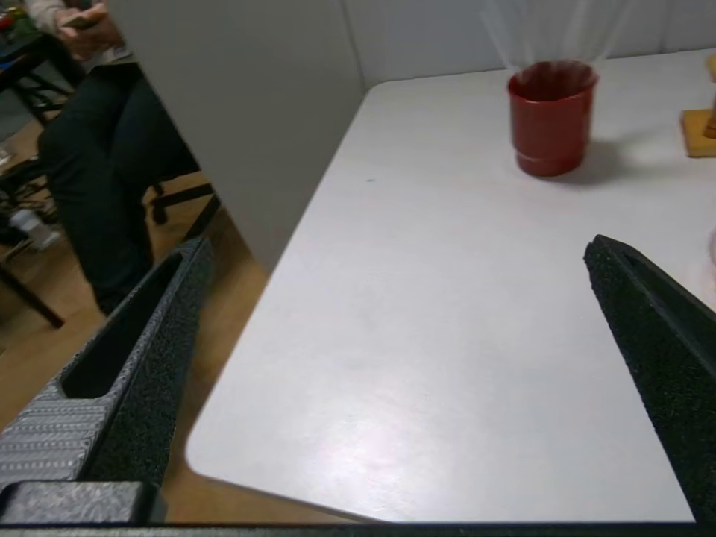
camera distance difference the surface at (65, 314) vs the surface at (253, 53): 1.057 meters.
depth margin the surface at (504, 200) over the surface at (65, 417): 0.411 meters.
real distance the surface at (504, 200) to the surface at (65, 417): 0.463 meters.
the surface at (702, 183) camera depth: 0.432 meters.
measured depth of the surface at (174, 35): 0.801 meters.
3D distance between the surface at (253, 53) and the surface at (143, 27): 0.201 meters.
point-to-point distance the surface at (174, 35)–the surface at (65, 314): 1.436 meters.
